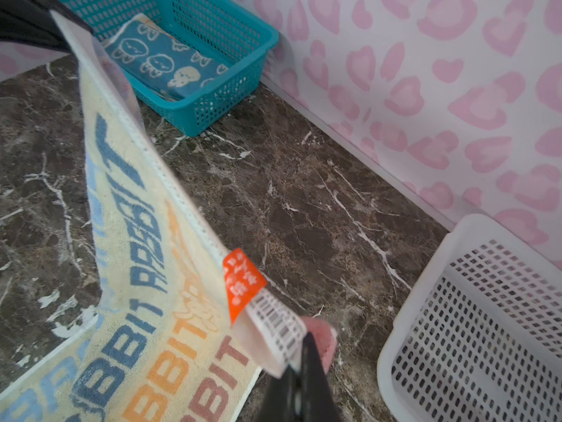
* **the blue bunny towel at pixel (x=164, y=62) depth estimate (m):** 0.49
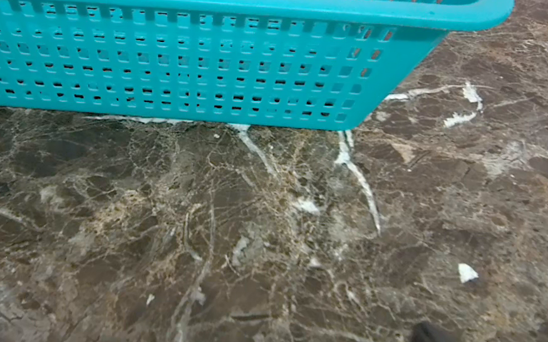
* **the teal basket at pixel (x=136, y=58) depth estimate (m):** 0.21
